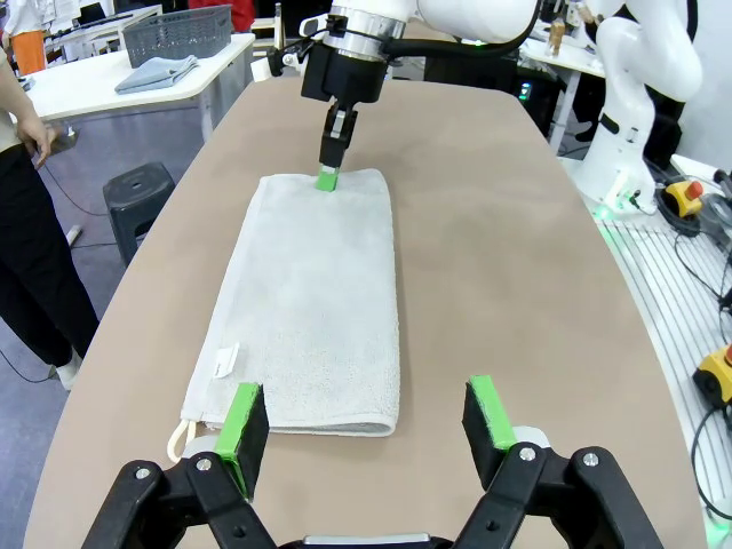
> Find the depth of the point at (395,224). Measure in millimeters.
Roughly 498 millimeters from the viewpoint.
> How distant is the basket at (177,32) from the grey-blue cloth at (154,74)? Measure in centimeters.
Straight line: 25.7 centimeters.
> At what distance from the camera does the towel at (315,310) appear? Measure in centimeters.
Roughly 39.8 centimeters.
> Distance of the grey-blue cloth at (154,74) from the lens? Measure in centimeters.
Somewhere near 81.1 centimeters.
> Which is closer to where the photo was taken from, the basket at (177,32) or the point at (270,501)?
The point at (270,501) is nearer.
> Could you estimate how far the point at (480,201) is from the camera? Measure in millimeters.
The camera is 539 millimeters from the point at (480,201).
